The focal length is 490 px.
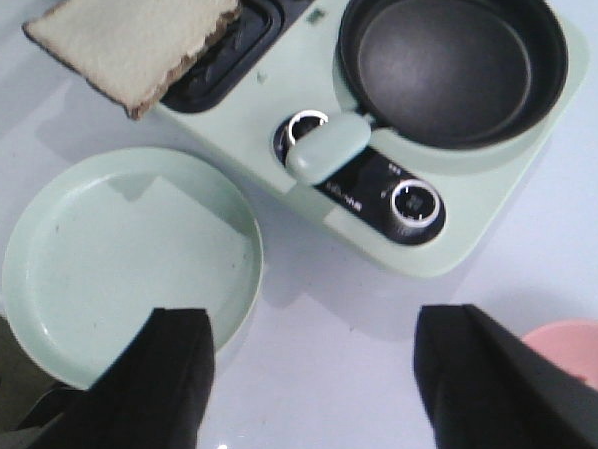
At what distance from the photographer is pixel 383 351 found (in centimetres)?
37.0

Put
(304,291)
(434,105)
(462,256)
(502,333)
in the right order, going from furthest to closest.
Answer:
1. (304,291)
2. (434,105)
3. (462,256)
4. (502,333)

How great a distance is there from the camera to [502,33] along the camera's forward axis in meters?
0.380

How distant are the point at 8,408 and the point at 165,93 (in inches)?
39.60

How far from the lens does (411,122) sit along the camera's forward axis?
34.8 centimetres

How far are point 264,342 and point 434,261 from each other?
0.137 m

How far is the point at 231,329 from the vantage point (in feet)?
1.171

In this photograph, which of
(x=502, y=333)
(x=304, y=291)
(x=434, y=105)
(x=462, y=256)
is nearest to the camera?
(x=502, y=333)

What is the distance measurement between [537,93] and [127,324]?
0.341 meters

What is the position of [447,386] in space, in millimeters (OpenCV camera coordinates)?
(27, 29, 91)

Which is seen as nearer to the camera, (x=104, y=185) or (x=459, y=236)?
(x=459, y=236)

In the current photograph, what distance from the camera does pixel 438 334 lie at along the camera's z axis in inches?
4.01

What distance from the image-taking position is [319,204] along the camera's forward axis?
0.335 m

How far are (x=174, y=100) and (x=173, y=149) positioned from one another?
62 mm

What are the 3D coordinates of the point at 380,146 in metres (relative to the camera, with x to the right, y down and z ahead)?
(0.058, -0.055, 0.348)

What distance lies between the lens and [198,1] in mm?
351

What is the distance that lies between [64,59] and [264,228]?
0.184 m

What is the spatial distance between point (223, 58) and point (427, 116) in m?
0.156

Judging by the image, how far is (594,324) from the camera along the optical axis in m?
0.319

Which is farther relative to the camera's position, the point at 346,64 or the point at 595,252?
the point at 595,252

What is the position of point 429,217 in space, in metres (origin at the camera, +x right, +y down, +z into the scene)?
(0.084, -0.005, 0.316)

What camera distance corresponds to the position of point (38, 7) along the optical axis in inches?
17.29

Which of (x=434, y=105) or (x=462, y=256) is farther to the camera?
(x=434, y=105)
